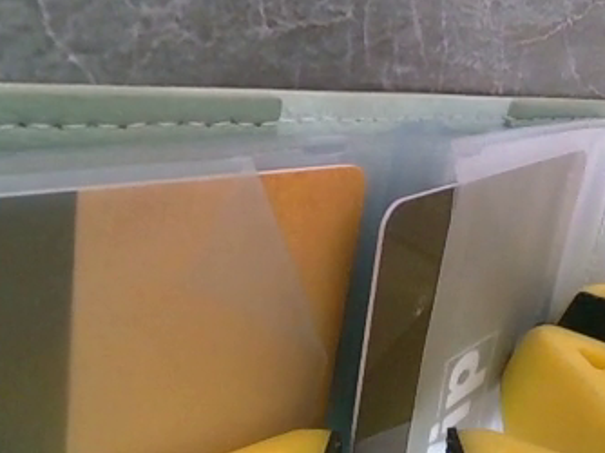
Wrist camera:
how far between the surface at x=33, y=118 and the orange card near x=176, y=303 2.2 cm
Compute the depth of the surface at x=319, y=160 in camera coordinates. 8.3 cm
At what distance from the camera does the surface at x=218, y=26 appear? 7.5 cm
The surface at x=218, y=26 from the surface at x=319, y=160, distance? 1.9 cm
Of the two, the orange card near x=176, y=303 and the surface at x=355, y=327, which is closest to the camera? The orange card near x=176, y=303
